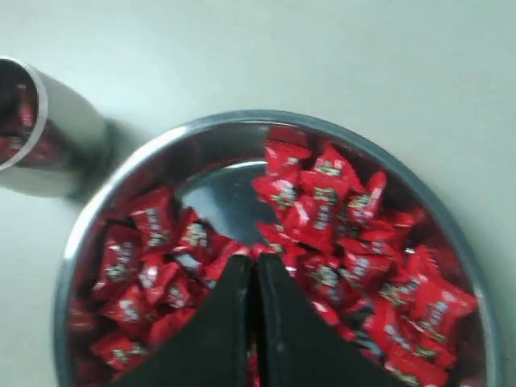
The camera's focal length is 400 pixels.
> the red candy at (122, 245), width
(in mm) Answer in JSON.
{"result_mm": 21}
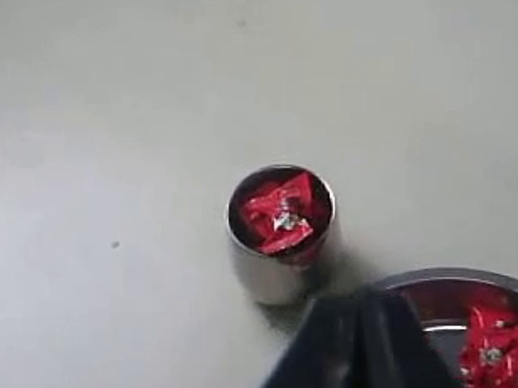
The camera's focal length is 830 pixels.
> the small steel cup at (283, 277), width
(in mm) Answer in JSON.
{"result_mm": 64}
